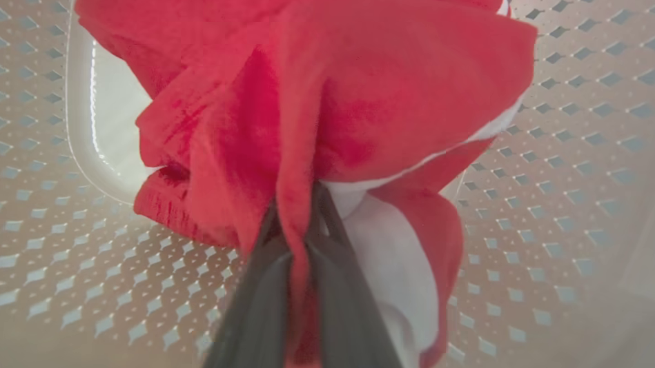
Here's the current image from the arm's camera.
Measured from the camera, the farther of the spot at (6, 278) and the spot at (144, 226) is the spot at (144, 226).
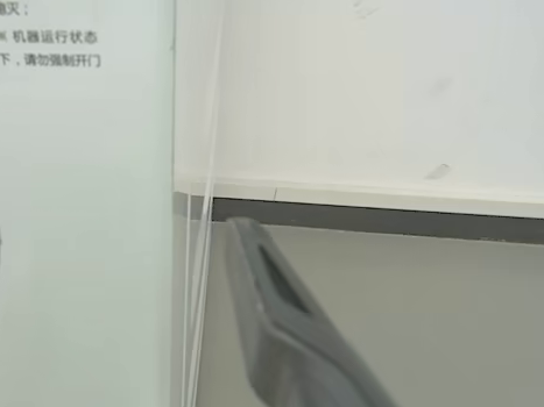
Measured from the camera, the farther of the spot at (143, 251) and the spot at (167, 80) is the spot at (143, 251).
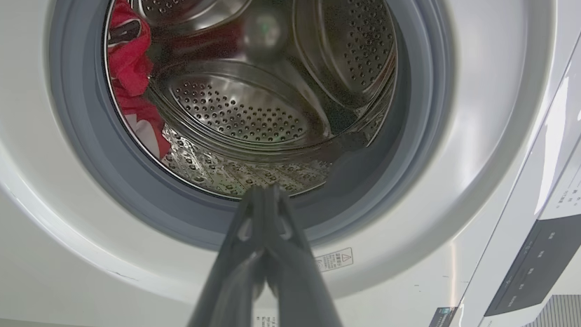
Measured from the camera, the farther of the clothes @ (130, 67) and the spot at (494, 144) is the clothes @ (130, 67).
